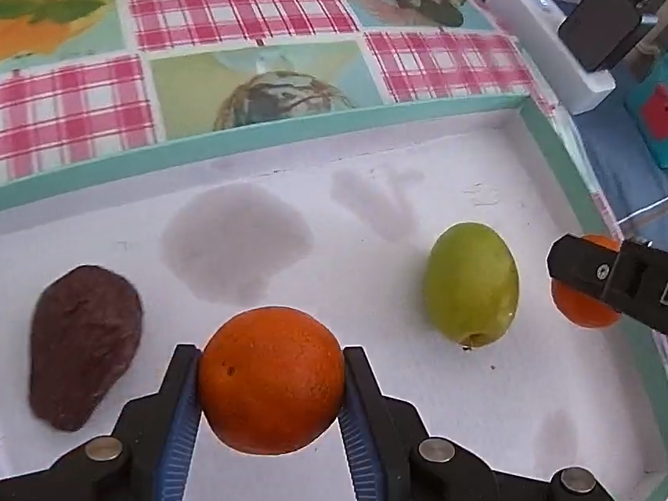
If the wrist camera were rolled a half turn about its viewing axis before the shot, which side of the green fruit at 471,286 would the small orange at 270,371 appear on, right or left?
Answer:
Right
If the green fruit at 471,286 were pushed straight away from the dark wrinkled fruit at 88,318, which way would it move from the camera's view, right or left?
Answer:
Right
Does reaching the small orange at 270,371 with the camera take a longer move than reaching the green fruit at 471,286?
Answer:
No
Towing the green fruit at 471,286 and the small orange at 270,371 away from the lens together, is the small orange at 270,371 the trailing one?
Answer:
Yes
